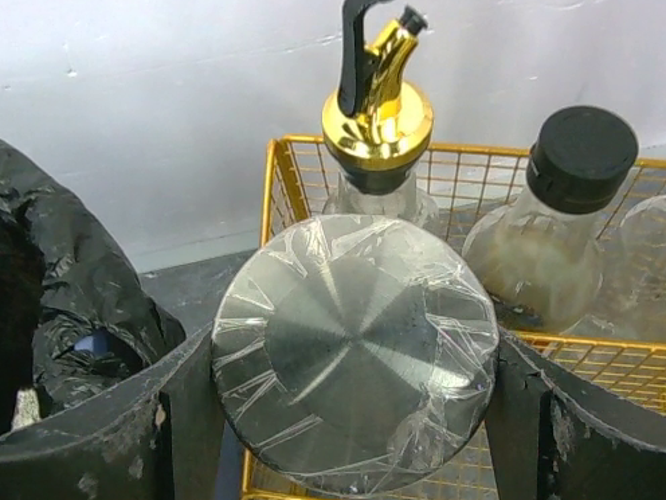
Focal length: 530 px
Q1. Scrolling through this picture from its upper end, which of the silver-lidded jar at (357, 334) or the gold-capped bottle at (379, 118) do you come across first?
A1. the gold-capped bottle

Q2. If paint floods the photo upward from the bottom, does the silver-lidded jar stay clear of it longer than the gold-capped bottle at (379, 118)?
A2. no

